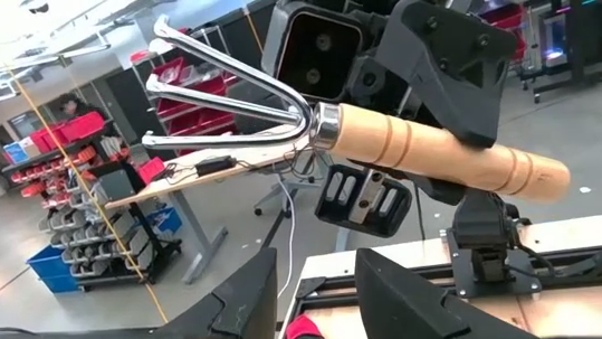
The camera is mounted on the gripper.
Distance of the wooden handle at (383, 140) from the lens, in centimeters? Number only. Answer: 11.5
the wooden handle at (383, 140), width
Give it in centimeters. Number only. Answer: 1.4
